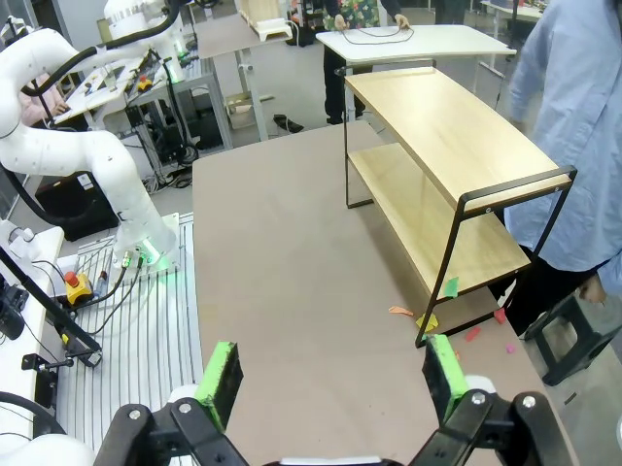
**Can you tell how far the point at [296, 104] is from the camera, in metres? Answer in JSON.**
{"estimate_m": 3.080}

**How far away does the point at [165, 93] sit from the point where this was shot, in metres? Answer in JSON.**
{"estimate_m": 2.028}

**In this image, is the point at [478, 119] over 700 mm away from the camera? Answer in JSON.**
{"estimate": false}

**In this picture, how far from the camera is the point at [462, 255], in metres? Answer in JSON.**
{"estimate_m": 0.536}

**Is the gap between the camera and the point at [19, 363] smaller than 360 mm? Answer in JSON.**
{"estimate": false}

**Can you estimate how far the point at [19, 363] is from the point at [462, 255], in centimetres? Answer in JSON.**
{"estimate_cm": 108.5}

